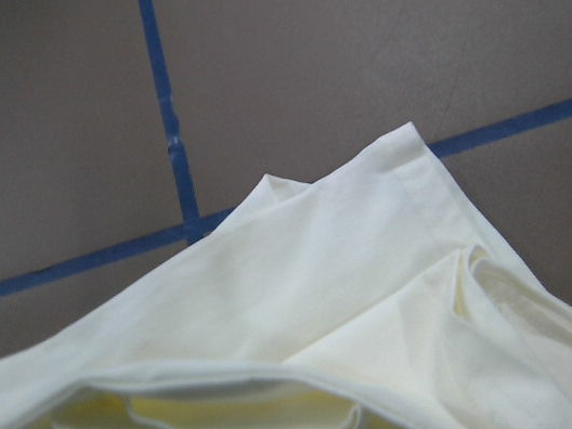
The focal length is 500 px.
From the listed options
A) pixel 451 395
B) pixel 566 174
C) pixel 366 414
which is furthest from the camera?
pixel 566 174

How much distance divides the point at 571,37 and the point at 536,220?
0.367ft

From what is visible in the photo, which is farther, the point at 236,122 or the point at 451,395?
the point at 236,122

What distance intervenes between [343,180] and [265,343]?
0.308 ft

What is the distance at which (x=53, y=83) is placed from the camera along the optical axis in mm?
339

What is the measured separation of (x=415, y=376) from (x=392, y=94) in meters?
0.155

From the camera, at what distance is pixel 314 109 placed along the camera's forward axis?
0.964 feet

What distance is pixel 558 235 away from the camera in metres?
0.243

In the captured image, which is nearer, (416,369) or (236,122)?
(416,369)

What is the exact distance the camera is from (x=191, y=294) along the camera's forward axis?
25.6cm

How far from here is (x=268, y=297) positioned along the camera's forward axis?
0.251 metres

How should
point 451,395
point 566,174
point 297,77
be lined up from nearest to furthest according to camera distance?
point 451,395 < point 566,174 < point 297,77

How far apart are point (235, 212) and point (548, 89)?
0.181 m

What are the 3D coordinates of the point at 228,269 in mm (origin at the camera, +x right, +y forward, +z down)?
(-30, 258, 28)

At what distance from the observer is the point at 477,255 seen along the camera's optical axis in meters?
0.240

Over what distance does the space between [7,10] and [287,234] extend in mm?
294

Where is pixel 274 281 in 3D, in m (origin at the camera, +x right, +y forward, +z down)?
(-0.006, 0.254, 0.034)

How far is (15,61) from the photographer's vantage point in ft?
1.163

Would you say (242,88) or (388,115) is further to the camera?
(242,88)

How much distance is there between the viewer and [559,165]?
255 millimetres

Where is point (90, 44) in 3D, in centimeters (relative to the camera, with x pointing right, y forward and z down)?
(-13.7, 34.6, -11.8)

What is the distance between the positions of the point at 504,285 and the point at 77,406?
187 millimetres

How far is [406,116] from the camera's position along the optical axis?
11.07 inches
